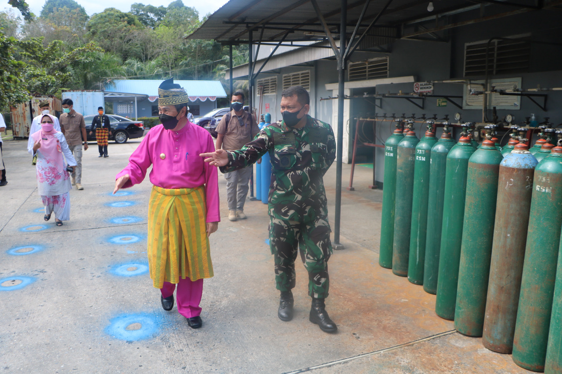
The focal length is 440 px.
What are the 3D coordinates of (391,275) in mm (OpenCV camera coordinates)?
(1073, 861, 4301)

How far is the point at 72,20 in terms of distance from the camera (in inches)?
1927

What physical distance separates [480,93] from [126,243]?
4.89 m

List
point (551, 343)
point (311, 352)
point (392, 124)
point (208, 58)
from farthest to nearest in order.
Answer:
point (208, 58), point (392, 124), point (311, 352), point (551, 343)

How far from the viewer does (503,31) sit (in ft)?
21.5

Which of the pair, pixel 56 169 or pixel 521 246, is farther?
pixel 56 169

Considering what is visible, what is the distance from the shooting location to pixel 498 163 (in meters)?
2.85

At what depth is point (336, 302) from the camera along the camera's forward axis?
3.75 meters

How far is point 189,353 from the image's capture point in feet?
9.86

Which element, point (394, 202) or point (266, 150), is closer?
point (266, 150)

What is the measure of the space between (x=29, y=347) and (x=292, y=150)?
2.29m

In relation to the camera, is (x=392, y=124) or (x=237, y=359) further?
(x=392, y=124)

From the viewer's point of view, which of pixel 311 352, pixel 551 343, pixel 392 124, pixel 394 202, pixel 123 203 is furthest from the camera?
pixel 392 124

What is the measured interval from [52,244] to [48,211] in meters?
1.03

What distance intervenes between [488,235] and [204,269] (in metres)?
2.01

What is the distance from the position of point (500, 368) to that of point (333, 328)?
1.10m

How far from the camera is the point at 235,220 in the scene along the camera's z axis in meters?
6.39

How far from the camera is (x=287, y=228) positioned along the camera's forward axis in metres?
3.24

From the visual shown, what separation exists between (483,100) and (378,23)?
210 cm

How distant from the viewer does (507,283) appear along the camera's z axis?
281 cm

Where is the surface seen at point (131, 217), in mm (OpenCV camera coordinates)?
(-2257, 459, 6703)

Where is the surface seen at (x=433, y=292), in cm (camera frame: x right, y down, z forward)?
(130, 90, 378)

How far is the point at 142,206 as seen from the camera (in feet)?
24.3
